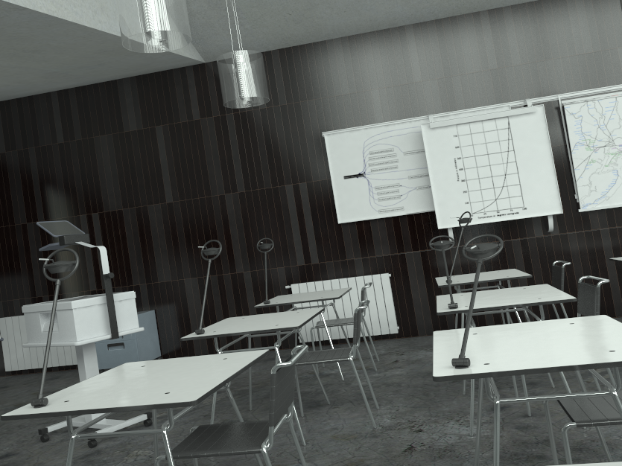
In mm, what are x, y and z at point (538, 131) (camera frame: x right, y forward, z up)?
(2222, 6459, 993)

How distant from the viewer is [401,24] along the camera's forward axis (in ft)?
22.8

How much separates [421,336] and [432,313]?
0.88ft

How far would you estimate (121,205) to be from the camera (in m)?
7.49

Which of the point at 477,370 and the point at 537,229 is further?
the point at 537,229

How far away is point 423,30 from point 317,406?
13.9 ft

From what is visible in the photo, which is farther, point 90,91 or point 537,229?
point 90,91

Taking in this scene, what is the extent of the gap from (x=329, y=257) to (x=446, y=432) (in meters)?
3.58

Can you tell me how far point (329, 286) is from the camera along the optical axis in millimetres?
6979

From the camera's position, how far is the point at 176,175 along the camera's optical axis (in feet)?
24.2

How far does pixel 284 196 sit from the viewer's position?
281 inches

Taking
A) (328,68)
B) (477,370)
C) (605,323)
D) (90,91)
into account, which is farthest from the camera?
(90,91)

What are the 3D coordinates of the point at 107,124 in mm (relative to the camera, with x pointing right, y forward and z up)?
(-2341, 7535, 1248)

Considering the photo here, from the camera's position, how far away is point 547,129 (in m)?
6.45

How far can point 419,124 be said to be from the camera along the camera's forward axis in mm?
6853

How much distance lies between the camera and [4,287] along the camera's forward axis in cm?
777

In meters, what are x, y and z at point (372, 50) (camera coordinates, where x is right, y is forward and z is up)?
(0.65, 7.02, 1.94)

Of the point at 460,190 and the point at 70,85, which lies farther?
the point at 70,85

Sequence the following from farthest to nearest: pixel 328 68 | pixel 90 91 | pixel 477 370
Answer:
pixel 90 91 > pixel 328 68 > pixel 477 370

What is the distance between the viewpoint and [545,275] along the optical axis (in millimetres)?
6660

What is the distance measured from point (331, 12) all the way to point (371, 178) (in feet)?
5.72

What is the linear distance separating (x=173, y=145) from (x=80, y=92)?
4.39ft

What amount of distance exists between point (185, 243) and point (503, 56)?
3.93m
